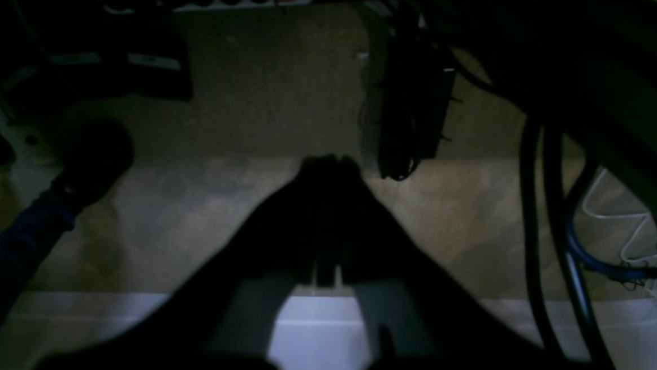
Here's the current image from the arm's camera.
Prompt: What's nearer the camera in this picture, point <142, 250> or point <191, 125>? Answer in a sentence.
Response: Of point <142, 250> and point <191, 125>, the camera is closer to point <191, 125>.

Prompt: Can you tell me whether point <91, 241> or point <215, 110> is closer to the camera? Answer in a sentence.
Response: Checking point <91, 241> against point <215, 110>, the one with less depth is point <215, 110>.

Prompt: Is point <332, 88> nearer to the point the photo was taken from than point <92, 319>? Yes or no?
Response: yes

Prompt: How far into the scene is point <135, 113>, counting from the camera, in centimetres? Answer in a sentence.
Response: From where the picture was taken, point <135, 113> is about 68.7 centimeters away.

